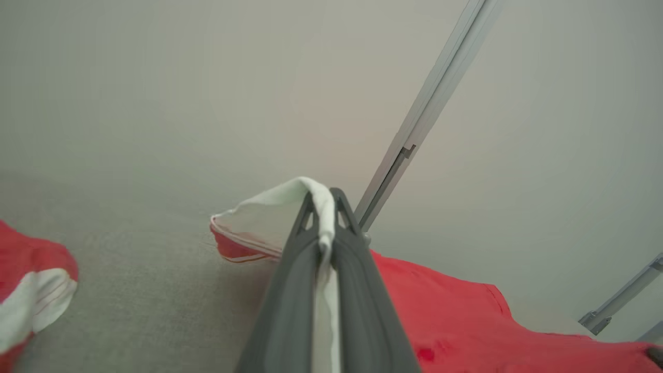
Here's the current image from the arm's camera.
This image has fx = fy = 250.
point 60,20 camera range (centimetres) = 41.2
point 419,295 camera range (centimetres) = 35.8
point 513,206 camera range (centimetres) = 67.7
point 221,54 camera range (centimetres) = 46.3
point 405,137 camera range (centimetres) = 57.0
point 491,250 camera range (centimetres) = 74.0
